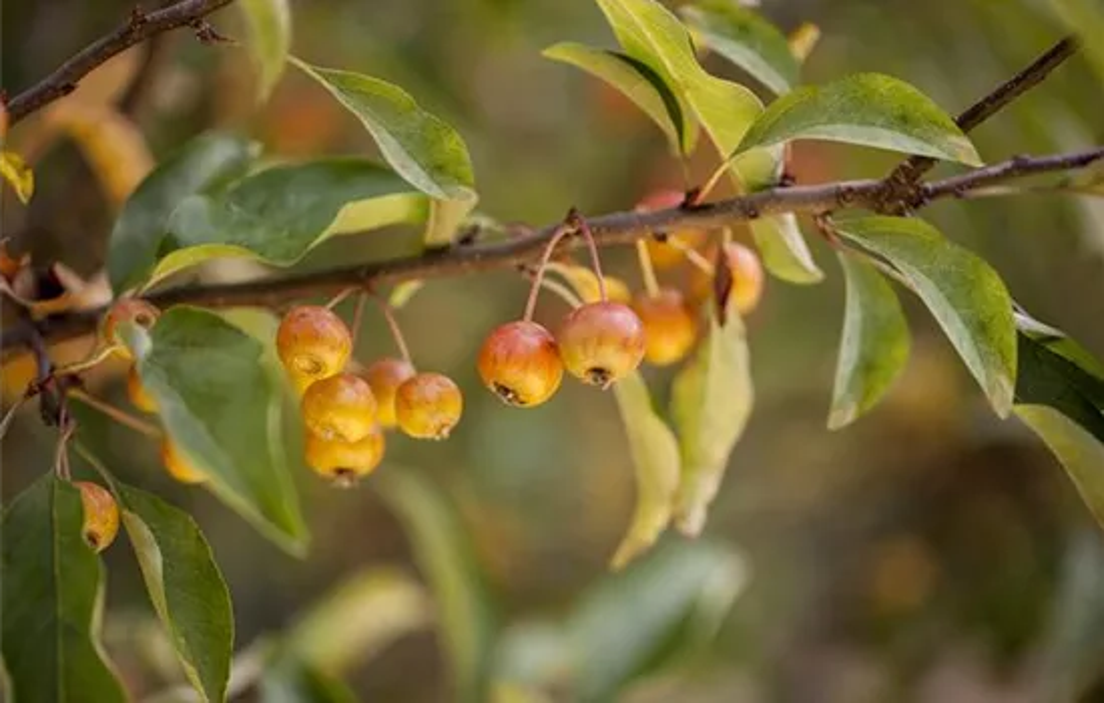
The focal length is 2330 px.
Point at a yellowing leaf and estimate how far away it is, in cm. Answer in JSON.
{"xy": [647, 466], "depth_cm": 40.3}
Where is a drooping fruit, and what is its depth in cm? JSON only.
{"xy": [601, 342], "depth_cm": 34.3}
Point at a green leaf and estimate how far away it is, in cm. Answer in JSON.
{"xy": [286, 213], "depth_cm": 37.0}
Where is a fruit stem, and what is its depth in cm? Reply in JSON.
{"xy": [542, 266], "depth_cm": 35.1}
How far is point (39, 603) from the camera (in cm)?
33.1
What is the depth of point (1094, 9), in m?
0.317
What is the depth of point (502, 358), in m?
0.346
